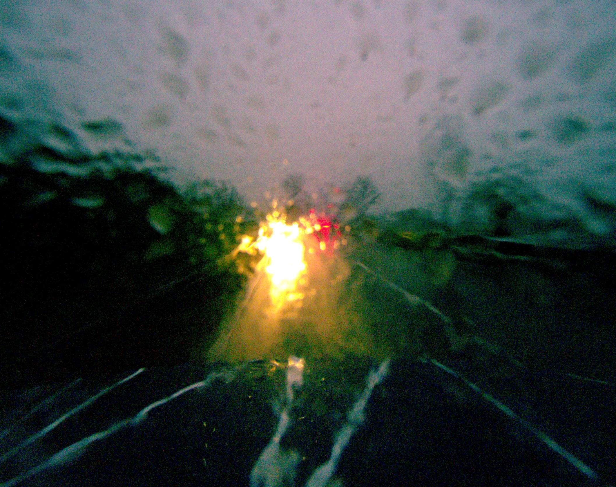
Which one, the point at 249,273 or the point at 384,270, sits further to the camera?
the point at 249,273

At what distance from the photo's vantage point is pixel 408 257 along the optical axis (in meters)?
11.1

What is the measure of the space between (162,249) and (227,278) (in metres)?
4.53

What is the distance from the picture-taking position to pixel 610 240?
18.3 metres

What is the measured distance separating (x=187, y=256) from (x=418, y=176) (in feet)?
45.1

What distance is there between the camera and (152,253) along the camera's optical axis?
33.6ft

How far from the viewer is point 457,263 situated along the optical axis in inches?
390

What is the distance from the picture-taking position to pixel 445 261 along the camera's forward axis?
33.2 ft

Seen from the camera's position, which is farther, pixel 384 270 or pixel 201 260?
pixel 201 260

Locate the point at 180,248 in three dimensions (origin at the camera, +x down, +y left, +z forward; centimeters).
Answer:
(23, 625, 1278)

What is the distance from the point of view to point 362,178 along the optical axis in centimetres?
3092

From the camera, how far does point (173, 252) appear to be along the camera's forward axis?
11734mm

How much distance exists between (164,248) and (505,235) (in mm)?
28312

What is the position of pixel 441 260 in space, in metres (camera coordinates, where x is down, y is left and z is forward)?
(0.63, -5.08, 10.32)

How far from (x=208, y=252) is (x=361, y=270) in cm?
977

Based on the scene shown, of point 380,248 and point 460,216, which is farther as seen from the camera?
point 380,248

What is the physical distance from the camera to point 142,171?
22.2 m

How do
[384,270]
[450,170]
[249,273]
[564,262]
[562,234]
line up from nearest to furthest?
[564,262]
[384,270]
[249,273]
[450,170]
[562,234]

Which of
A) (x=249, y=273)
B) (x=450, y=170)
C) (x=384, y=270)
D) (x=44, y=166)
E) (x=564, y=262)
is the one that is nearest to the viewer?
(x=564, y=262)

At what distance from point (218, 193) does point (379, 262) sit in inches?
2334

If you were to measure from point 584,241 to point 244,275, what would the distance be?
75.8ft

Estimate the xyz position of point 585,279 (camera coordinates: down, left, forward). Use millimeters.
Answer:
(1163, -9226, 9202)

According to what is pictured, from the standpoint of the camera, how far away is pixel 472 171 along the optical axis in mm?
11201
